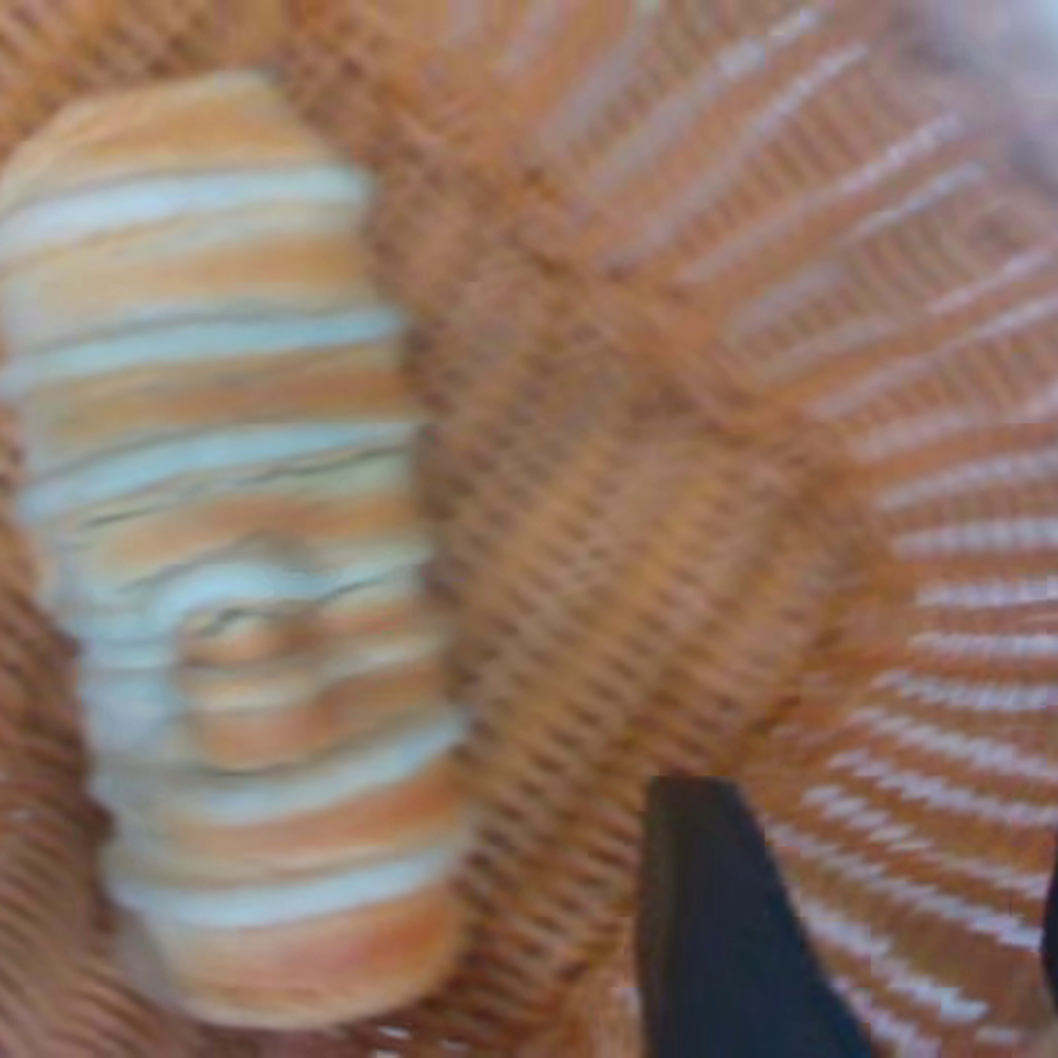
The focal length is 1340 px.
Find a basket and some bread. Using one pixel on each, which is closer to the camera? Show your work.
Basket: at (732, 263), depth ≈ 23.5 cm
Bread: at (203, 386), depth ≈ 19.6 cm
Compare the depths: 19.6 < 23.5
Closer to the camera: bread
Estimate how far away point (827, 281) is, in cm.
22.7
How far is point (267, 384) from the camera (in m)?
0.199
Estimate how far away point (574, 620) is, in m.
0.262
